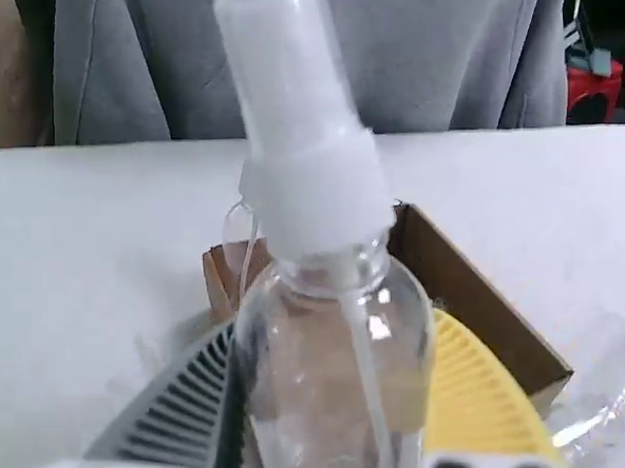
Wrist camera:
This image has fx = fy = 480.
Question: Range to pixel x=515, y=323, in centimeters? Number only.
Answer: 25.8

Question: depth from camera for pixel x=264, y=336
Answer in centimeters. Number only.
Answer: 8.7

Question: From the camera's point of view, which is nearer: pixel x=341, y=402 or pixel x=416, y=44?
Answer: pixel x=341, y=402

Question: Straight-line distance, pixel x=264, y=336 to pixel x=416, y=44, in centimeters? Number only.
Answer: 42.9

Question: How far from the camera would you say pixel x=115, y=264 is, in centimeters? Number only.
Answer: 31.0

